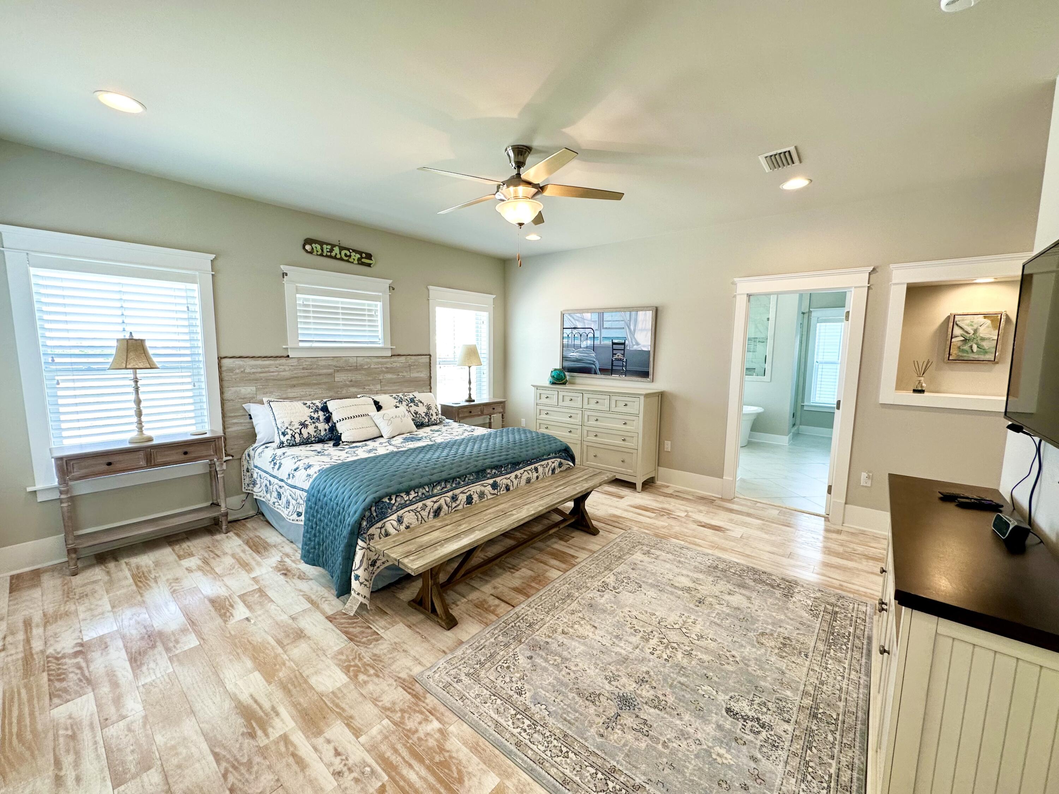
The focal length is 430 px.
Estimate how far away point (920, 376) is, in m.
3.302
